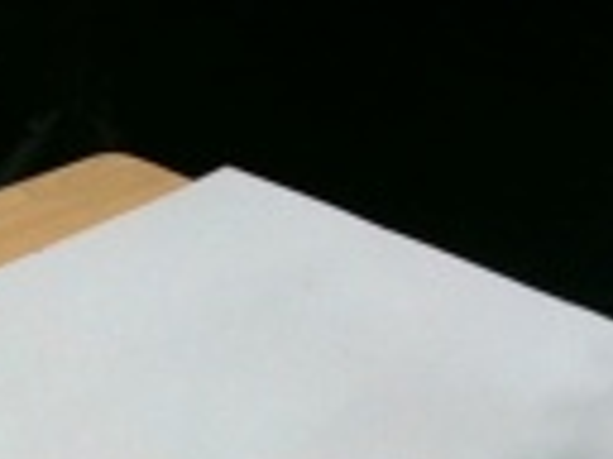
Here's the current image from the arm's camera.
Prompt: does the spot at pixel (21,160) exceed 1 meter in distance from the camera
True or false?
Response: true

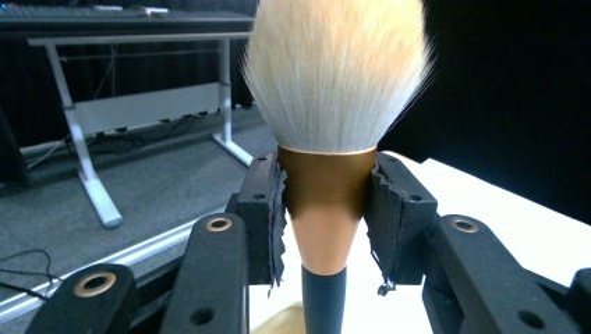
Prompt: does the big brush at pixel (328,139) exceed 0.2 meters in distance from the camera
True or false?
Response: false

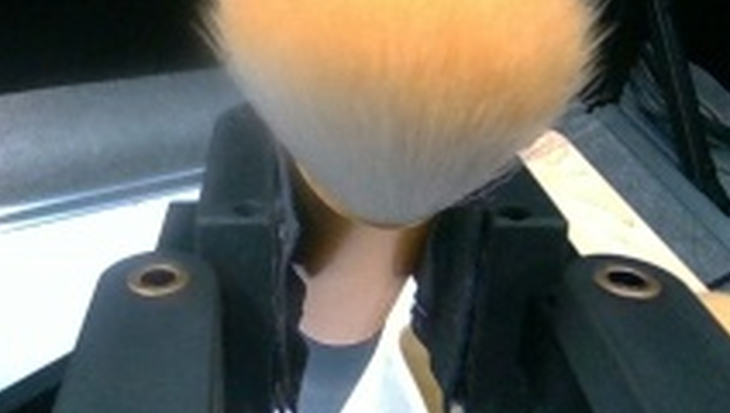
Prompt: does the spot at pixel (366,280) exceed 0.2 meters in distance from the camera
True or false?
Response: false

